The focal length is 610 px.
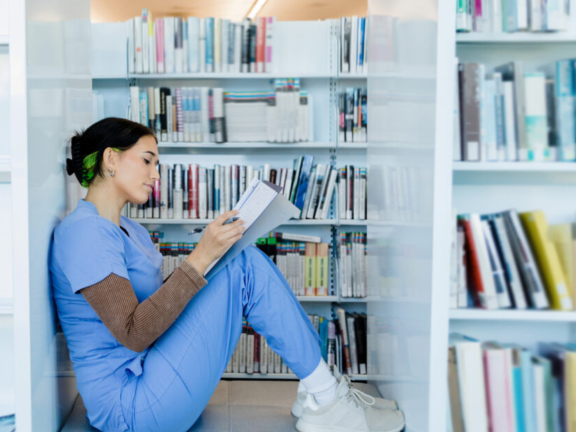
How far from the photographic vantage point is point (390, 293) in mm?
1923

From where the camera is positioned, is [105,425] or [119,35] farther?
[119,35]

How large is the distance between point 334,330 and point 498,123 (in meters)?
2.01

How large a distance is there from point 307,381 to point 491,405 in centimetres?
47

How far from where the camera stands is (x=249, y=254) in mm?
1784

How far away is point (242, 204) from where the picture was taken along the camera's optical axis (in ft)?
5.51

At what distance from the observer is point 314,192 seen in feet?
11.1

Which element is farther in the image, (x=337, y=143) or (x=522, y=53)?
(x=337, y=143)

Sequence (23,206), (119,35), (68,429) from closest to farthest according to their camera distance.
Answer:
(23,206) → (68,429) → (119,35)

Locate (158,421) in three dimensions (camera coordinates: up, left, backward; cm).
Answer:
(-54, 34, -164)

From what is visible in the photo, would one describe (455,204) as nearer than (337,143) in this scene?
Yes

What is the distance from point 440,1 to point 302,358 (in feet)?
3.33

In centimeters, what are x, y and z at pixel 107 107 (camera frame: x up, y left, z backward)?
(59, 97, -318)

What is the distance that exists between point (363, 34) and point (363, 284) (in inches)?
51.7

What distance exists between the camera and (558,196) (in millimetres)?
1706

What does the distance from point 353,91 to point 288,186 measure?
61 centimetres

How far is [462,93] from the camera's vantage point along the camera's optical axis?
156cm

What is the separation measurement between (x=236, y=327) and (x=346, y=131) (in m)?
1.81

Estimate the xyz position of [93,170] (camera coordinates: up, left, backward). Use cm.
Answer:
(13, 58, -178)

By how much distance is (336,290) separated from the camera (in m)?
3.39

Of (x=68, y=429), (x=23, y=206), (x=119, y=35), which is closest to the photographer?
(x=23, y=206)

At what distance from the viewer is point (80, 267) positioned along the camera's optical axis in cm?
158

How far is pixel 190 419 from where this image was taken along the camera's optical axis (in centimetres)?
171
